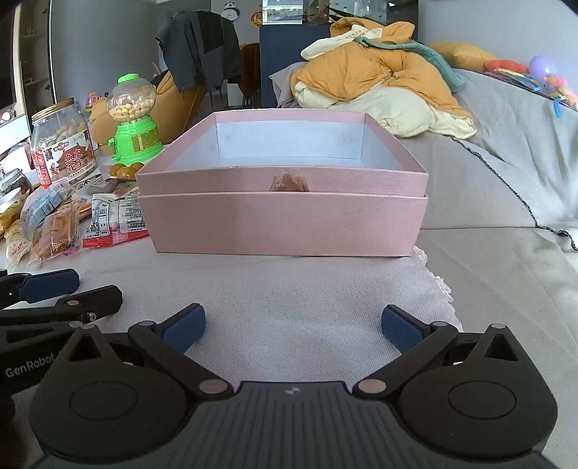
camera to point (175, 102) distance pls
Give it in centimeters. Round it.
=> 124cm
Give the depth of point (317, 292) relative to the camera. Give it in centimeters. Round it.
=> 17cm
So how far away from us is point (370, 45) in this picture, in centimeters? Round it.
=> 84cm
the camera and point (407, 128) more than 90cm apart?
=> No
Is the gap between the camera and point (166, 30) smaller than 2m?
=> Yes
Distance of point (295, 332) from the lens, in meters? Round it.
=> 0.14m
